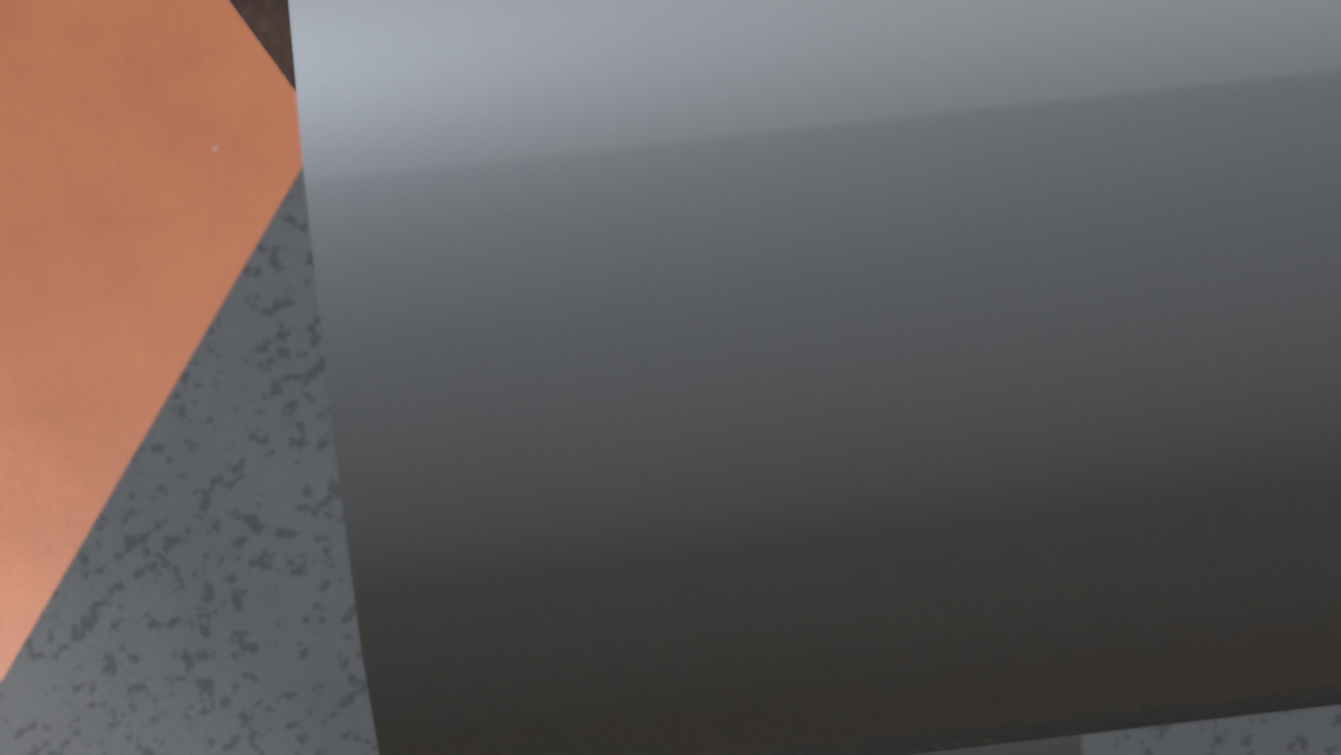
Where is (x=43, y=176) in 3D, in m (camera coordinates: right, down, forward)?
(-0.144, -0.046, 0.866)

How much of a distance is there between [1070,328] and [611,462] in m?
0.04

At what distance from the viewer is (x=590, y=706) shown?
34.2 cm

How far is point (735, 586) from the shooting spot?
332mm

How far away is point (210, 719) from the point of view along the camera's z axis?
809 millimetres

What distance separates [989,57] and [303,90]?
0.195 ft

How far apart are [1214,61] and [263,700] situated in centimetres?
51.2

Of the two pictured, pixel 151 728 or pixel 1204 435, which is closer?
pixel 1204 435

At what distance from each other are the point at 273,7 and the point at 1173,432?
5.41 inches

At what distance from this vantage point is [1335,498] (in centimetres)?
33.4

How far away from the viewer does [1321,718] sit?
2.650 ft

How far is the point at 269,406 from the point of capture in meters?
0.84

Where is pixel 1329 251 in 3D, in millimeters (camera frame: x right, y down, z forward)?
(57, -11, 326)

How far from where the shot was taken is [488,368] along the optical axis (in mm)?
322

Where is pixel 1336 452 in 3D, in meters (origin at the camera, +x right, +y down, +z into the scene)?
(0.059, 0.007, 0.331)

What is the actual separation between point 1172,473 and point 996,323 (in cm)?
2.2

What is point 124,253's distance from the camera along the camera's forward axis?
858 millimetres

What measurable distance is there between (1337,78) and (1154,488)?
0.04 m

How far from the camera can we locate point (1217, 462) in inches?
13.02

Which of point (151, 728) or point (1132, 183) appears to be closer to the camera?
point (1132, 183)
